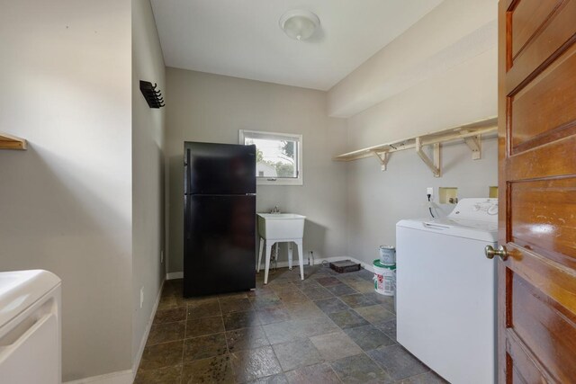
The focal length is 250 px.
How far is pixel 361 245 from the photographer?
359cm

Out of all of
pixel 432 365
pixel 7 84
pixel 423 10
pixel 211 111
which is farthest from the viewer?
pixel 211 111

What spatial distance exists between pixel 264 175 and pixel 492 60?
101 inches

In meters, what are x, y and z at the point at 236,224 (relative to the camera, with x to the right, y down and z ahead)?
(-0.54, 0.34, 2.65)

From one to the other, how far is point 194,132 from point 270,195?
1263 mm

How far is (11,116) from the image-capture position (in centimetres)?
126

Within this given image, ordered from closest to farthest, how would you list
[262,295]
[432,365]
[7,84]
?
1. [7,84]
2. [432,365]
3. [262,295]

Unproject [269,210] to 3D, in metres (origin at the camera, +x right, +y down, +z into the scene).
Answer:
(-0.25, 0.26, 3.50)

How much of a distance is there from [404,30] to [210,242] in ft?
9.03

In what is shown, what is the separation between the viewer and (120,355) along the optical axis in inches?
55.6

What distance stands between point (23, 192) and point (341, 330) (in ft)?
7.15

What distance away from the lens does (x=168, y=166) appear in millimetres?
3109

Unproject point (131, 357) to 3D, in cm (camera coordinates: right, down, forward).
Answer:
(-88, 94, 144)

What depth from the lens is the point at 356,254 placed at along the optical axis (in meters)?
3.69

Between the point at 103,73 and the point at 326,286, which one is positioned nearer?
the point at 103,73

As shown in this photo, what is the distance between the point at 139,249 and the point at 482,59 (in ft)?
9.51

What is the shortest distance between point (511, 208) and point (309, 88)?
3292 mm

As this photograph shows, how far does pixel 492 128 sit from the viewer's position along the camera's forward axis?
6.17ft

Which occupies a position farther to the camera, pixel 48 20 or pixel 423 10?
pixel 423 10

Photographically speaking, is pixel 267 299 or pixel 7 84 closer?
pixel 7 84

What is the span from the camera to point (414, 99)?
2.73 meters

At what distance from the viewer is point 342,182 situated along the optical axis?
3.90 metres

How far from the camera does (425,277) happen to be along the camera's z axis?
157cm
